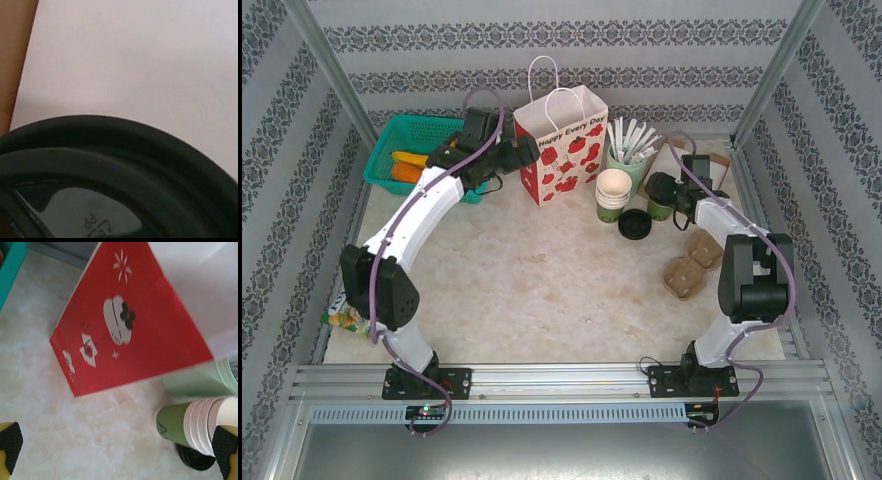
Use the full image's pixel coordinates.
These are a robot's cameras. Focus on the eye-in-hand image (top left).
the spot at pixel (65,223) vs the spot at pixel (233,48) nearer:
the spot at pixel (65,223)
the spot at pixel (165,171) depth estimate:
77 mm
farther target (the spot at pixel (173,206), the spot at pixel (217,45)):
the spot at pixel (217,45)
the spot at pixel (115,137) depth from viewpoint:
81 mm
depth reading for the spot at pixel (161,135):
78 mm
